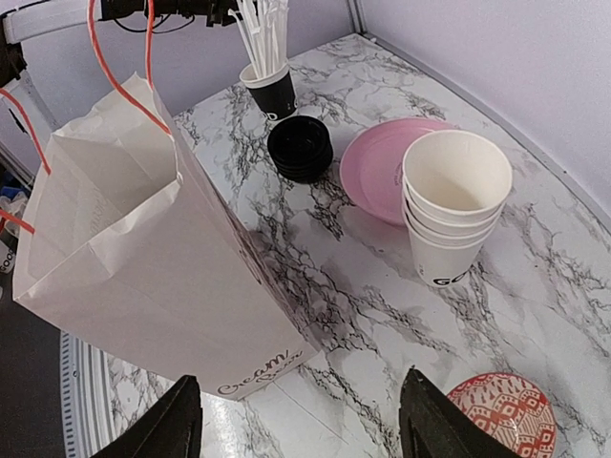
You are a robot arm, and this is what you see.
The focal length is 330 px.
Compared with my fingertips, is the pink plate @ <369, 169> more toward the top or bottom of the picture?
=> The pink plate @ <369, 169> is closer to the top edge than the fingertips.
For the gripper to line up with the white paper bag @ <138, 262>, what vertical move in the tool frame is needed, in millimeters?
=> Around 9 mm up, I think.
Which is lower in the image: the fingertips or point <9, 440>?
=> Point <9, 440> is lower in the image.
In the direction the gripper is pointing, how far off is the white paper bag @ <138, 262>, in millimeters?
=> Estimated 61 mm.
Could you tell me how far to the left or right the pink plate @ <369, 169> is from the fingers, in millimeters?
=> Around 104 mm to the right.
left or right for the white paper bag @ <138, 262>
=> Left, that's it.
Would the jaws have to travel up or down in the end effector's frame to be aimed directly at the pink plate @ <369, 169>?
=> It's down in the gripper's frame.
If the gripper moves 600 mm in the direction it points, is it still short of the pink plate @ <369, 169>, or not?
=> no
